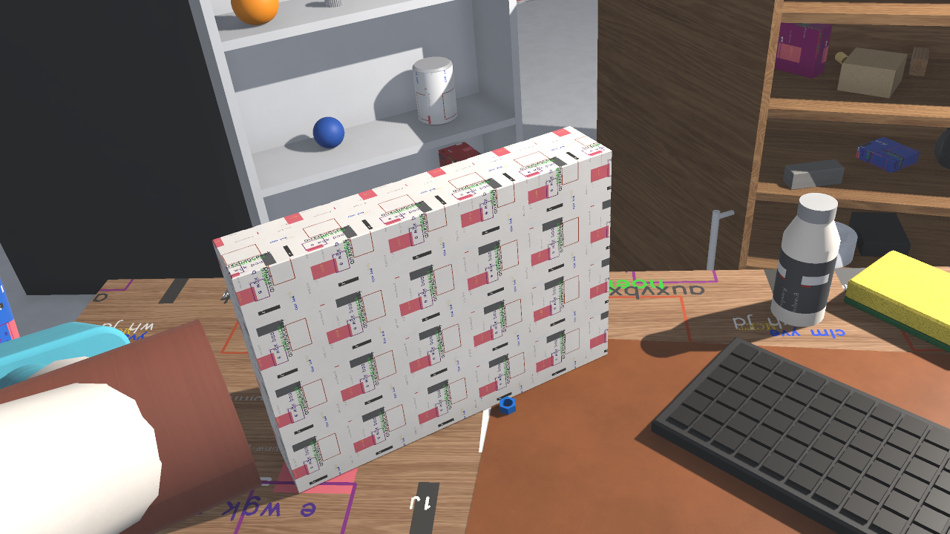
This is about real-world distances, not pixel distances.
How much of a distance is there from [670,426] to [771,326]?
6.83 inches

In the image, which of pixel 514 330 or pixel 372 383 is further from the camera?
pixel 514 330

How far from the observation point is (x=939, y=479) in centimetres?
53.5

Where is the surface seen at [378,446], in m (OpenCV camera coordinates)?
(-0.075, 0.140, 0.607)

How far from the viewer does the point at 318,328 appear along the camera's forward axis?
0.526 meters

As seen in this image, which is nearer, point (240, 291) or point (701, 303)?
point (240, 291)

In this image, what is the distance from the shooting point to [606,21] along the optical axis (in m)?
1.370

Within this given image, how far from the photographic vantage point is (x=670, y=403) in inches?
24.34

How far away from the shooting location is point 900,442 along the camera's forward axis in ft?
1.848

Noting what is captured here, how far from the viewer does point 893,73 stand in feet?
4.491

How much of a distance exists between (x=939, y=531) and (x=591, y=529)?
0.221m

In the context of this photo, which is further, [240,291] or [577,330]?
[577,330]

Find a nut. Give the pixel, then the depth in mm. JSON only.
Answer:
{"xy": [508, 402], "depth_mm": 648}

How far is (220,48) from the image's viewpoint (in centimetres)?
117.9

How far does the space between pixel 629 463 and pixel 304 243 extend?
0.956 feet

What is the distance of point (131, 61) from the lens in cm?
165.1

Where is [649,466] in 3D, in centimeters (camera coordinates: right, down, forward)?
(13.0, 14.9, 58.5)

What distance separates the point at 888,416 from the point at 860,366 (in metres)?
0.077
